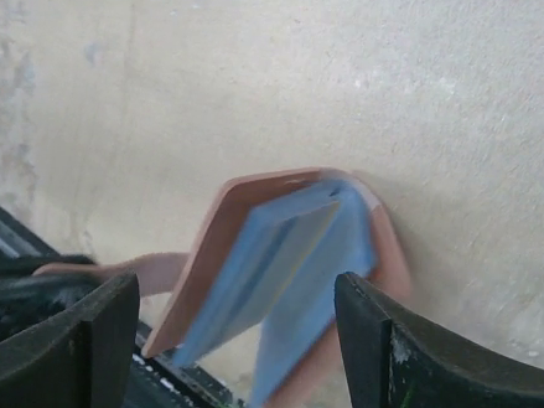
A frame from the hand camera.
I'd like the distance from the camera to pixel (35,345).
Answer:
8.5 centimeters
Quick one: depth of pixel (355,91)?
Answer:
22.3 centimeters
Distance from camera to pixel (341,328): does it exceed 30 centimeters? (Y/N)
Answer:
N
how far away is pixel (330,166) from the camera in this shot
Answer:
23.5 centimeters
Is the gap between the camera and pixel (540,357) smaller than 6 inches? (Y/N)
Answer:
N
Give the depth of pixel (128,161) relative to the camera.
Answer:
34.2 centimeters
